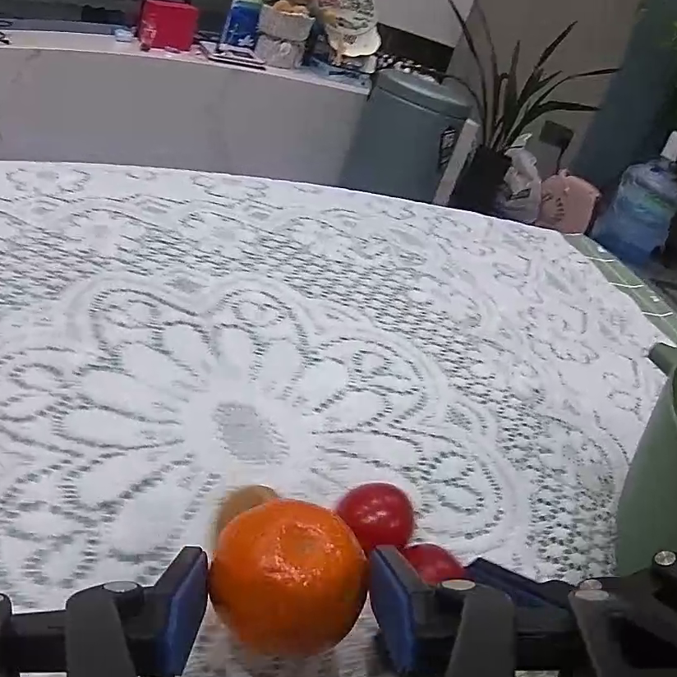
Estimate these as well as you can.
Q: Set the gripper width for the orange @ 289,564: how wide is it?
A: 4 centimeters
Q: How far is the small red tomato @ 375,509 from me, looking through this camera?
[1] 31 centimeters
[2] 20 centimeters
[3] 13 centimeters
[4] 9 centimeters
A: [2]
